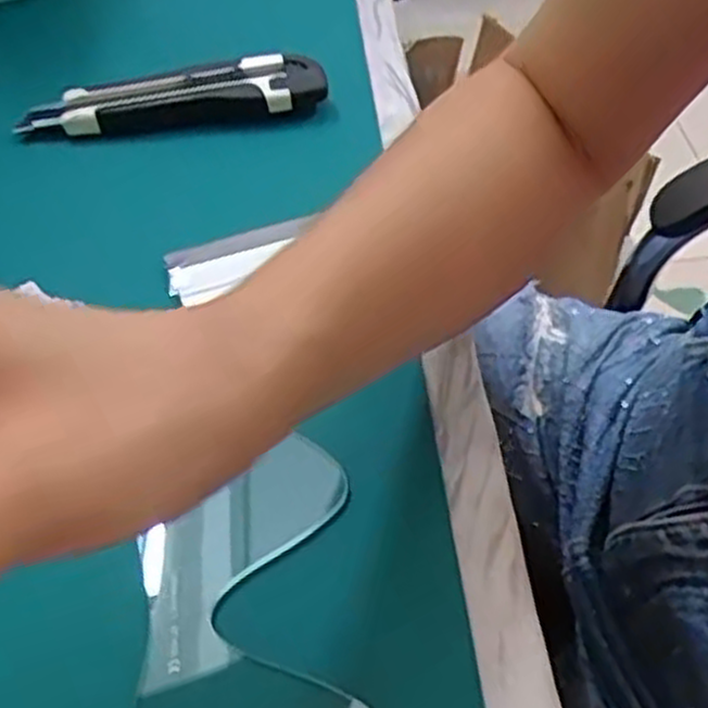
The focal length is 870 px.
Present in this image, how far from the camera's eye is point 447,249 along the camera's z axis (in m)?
0.275

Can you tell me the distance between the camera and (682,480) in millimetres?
385

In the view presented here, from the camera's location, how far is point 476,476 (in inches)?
12.78

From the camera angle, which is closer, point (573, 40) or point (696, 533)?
point (573, 40)

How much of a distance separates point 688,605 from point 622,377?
0.582ft

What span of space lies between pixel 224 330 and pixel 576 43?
0.187m

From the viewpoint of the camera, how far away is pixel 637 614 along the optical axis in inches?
15.70

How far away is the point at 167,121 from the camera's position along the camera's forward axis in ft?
1.582

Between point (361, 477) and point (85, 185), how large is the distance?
30.1 cm

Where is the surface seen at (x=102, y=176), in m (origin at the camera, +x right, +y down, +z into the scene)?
(-0.150, -0.106, 0.517)

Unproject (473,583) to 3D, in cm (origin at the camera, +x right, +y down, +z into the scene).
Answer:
(4.1, 7.9, 29.9)

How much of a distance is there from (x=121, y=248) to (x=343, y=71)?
0.761m

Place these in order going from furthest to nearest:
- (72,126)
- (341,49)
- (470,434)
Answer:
(341,49), (72,126), (470,434)

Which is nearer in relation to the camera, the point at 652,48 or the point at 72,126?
the point at 652,48

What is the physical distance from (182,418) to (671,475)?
284mm

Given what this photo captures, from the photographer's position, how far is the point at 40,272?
0.607m

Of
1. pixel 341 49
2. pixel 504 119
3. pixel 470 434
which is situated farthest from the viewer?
pixel 341 49

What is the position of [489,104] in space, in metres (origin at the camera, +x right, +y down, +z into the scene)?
(0.047, -0.087, 0.302)

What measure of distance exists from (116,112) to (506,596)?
1.099 feet

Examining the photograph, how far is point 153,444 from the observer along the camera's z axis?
0.556ft

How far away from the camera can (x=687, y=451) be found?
392 millimetres

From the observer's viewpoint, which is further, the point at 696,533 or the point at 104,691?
the point at 696,533

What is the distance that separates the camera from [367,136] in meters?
1.301
